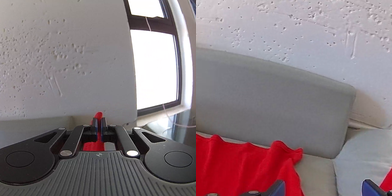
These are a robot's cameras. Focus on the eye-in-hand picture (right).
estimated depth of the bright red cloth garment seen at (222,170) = 0.421 metres
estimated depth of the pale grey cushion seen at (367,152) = 0.536 metres
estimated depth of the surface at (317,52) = 0.684 metres
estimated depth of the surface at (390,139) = 0.587 metres
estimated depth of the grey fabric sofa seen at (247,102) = 0.592 metres
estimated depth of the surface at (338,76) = 0.707 metres
